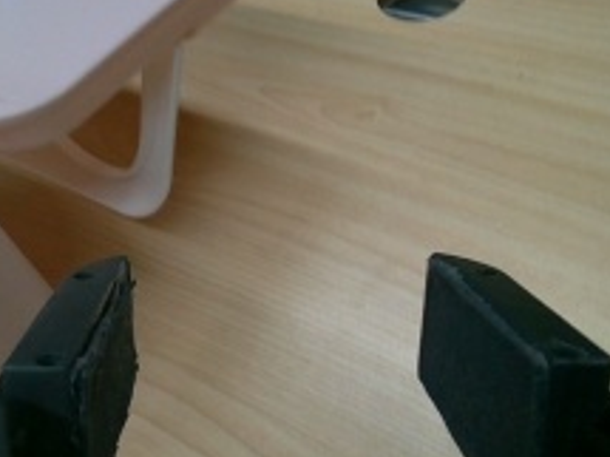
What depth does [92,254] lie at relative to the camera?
292mm

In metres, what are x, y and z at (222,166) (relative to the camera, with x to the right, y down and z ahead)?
(-0.043, -0.032, 0.315)

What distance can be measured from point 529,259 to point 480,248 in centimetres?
1.9

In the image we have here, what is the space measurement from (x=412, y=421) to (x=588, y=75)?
0.639 feet

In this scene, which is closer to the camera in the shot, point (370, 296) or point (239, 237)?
point (370, 296)

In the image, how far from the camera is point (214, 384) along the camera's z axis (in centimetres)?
24.6

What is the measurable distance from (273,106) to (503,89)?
115 mm

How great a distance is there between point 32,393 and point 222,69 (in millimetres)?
314

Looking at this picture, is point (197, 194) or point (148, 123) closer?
point (148, 123)

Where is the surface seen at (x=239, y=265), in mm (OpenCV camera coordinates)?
(-30, 17, 278)

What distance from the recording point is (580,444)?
73 millimetres

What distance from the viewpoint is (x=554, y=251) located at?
265mm

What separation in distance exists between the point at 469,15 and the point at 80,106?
0.244 m

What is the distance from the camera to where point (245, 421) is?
9.29 inches

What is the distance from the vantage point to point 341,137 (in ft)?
1.035

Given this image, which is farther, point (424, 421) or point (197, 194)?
point (197, 194)

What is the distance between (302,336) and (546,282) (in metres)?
0.099

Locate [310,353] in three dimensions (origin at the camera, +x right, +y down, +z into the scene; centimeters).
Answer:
(0.1, 5.1, 25.0)

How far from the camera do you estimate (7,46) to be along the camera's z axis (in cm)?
24.5

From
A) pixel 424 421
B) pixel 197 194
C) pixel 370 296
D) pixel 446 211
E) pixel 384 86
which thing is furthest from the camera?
pixel 384 86

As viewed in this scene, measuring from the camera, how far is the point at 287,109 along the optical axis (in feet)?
1.090

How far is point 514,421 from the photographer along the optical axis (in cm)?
7.7

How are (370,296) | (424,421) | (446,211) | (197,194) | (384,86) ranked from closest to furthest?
(424,421) < (370,296) < (446,211) < (197,194) < (384,86)
